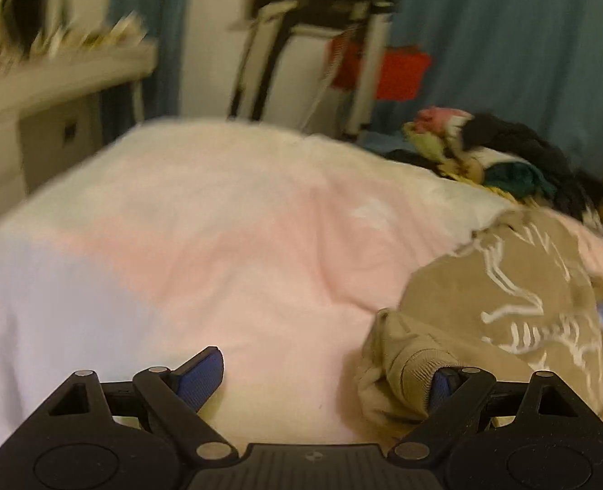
Q: Check which of the pink-and-blue bedspread at (220, 236) and the spot at (304, 324) is farther from the camera.
A: The pink-and-blue bedspread at (220, 236)
Q: Check which of the spot at (216, 2) and the spot at (503, 407) is farther from the camera.
A: The spot at (216, 2)
Q: Check which of the spot at (412, 132) and the spot at (201, 318) is farther from the camera.
A: The spot at (412, 132)
Q: Check which of the spot at (144, 442) and the spot at (517, 53) is farther from the camera.
A: The spot at (517, 53)
Q: So how far is the pink-and-blue bedspread at (220, 236) from the spot at (304, 324) (cm)?
A: Approximately 11.7 cm
